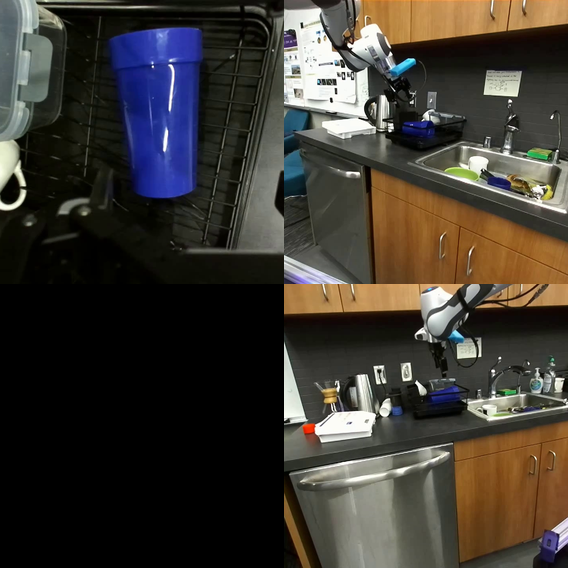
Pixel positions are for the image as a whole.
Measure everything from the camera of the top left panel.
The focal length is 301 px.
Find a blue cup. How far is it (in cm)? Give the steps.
Position in the image: (160, 114)
Edge pixels: (154, 29), (169, 197)
Apparent size = sqrt((169 - 154)^2 + (197 - 29)^2) = 169 px
True size: about 15.2 cm
Distance from the camera = focal length * true size / apparent size = 301 * 15.2 / 169 = 27.1 cm
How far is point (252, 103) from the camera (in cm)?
30.6
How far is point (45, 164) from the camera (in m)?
0.448
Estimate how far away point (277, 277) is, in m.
0.085
